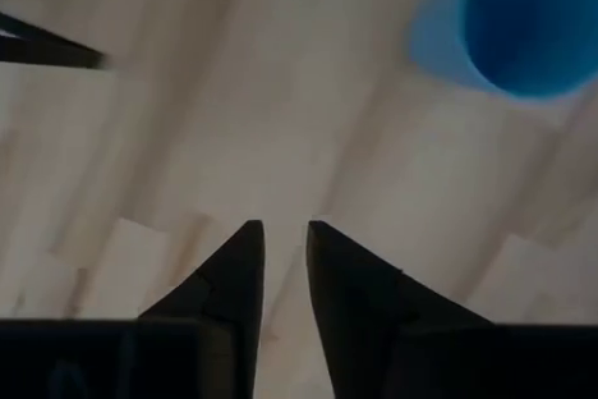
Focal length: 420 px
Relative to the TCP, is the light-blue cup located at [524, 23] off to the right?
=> yes
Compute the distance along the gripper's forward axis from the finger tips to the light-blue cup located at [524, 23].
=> Looks like 0.167 metres.
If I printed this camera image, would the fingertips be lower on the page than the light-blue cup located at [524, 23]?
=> Yes.
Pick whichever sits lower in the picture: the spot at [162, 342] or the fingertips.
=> In the picture, the spot at [162, 342] appears lower than the fingertips.
